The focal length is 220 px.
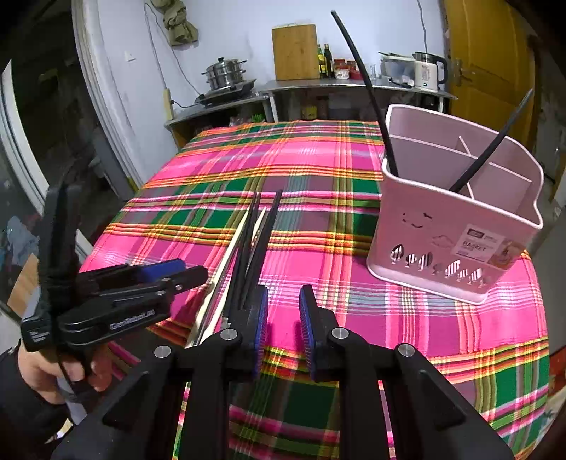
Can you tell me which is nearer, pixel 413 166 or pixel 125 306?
pixel 125 306

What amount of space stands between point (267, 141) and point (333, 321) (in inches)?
18.01

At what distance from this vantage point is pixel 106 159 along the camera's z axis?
1401mm

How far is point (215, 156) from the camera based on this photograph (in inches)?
18.29

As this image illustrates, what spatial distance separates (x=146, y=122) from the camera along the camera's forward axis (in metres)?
1.02

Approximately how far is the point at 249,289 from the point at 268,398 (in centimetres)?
10.6

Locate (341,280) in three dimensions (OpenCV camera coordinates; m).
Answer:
(0.058, 0.041, 0.201)

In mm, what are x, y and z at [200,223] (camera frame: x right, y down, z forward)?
(-118, -21, 302)

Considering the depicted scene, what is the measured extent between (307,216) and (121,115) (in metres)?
1.31

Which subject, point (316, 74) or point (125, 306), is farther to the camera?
point (316, 74)

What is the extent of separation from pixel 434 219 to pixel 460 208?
0.073ft

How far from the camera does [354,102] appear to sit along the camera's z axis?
1.23 meters

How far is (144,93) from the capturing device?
36.28 inches

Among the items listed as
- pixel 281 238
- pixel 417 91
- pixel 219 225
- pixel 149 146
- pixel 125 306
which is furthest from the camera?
pixel 149 146

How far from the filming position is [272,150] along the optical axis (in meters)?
0.41

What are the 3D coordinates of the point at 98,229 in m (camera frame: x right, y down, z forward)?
(-1.923, -0.089, 1.696)

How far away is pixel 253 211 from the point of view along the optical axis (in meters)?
0.29

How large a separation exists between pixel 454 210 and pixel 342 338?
113 mm

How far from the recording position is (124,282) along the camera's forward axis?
168mm

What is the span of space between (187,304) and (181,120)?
137.5 centimetres

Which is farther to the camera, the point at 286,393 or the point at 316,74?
the point at 316,74

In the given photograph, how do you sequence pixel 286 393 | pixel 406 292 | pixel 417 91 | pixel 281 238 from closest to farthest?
pixel 286 393
pixel 406 292
pixel 281 238
pixel 417 91

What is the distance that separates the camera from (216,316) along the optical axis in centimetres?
19.5
